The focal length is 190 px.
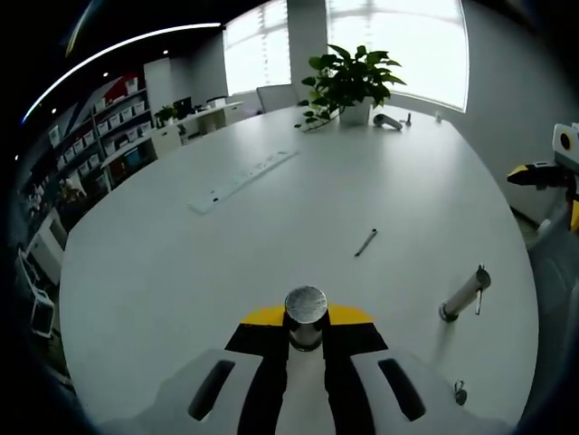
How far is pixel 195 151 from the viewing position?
0.572 meters

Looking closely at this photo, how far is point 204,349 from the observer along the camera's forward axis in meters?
0.134

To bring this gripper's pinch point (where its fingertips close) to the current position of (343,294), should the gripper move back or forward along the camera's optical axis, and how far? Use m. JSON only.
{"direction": "forward", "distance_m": 0.063}

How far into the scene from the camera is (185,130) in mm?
3246

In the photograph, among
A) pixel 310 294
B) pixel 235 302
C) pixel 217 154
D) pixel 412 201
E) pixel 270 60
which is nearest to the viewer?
pixel 310 294

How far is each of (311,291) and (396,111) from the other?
1.621 meters

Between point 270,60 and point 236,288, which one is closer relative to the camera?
point 236,288

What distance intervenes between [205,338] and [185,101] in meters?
3.781

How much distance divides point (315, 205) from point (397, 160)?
11.01 inches

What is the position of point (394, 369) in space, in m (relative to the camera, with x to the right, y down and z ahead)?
(0.033, 0.053, 0.048)

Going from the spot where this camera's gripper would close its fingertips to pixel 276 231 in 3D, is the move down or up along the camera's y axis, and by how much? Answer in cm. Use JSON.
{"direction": "up", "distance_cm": 4.6}

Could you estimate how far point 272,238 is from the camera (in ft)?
0.793

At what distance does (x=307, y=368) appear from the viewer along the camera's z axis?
0.412 feet

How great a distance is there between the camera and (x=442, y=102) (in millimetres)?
1423

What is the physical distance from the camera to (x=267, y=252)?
0.739ft

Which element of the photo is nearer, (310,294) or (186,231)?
(310,294)

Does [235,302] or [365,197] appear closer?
[235,302]

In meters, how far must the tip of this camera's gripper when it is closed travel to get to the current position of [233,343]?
0.058

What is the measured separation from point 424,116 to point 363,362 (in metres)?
1.766

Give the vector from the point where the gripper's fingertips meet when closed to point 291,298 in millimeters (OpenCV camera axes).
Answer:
(-9, -22, -29)

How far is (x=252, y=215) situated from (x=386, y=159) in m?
0.340

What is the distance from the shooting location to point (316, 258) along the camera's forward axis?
21.5cm

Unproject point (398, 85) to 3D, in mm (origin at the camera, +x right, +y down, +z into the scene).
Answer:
(1133, -1620, 1637)

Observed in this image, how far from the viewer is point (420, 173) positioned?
0.366 m

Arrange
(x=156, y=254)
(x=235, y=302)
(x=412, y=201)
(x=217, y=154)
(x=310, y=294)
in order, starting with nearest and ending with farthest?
(x=310, y=294) → (x=235, y=302) → (x=156, y=254) → (x=412, y=201) → (x=217, y=154)

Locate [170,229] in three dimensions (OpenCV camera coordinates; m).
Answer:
(-0.222, 0.013, 0.264)

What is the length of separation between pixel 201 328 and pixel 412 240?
0.271 metres
